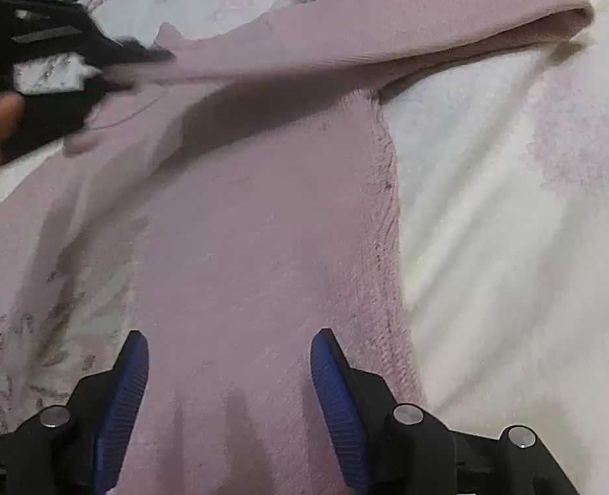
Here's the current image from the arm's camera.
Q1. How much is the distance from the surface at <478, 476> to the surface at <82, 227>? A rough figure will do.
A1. 13 inches

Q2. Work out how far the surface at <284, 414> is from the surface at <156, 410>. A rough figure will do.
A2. 3 inches

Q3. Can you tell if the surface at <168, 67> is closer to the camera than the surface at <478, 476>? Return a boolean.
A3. false

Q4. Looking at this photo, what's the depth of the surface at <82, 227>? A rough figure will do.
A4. 12 inches

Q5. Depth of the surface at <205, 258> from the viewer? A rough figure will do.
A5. 9 inches

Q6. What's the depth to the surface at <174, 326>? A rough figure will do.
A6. 8 inches

